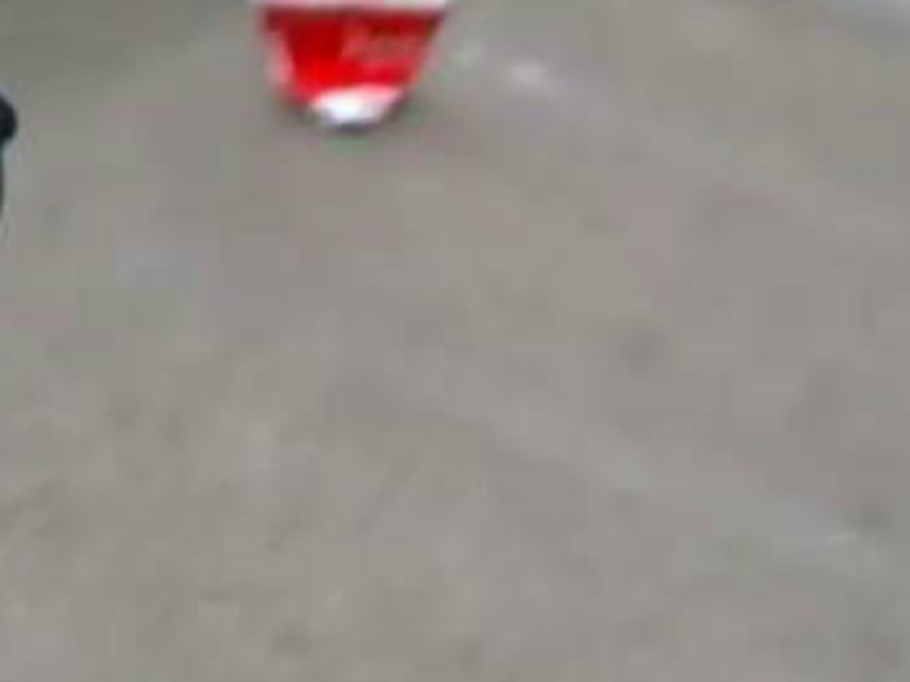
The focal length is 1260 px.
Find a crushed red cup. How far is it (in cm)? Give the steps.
Location: (345, 34)
Endpoints: (269, 50), (428, 55)
Apparent size = sqrt((428 - 269)^2 + (55 - 50)^2) = 159 px
True size: about 12.7 cm
Depth = focal length * true size / apparent size = 1260 * 12.7 / 159 = 100.6 cm
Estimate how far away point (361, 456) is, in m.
0.69
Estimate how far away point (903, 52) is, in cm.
127.3
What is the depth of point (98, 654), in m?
0.56
